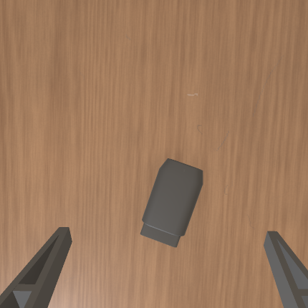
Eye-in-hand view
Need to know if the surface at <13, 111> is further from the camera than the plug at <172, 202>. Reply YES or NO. YES
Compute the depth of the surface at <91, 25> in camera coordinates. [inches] 6.0 inches
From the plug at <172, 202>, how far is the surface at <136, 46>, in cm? 7.9 centimeters
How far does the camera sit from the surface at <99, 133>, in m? 0.153 meters
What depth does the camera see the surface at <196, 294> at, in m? 0.147 meters
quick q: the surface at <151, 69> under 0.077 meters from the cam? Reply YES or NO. NO
